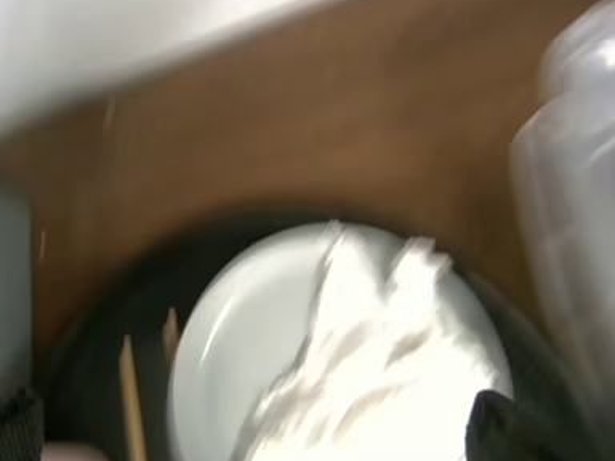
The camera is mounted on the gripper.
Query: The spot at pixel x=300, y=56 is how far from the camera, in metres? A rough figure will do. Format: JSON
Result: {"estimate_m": 0.37}
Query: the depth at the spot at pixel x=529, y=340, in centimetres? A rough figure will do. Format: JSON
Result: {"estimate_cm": 28}
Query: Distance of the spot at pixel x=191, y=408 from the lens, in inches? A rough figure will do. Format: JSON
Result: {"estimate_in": 12}
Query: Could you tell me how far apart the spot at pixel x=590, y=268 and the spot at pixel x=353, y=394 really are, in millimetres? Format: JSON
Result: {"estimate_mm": 141}
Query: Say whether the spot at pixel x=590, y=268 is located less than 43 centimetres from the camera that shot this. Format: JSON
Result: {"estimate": true}
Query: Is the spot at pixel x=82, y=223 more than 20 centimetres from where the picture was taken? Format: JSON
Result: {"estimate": true}
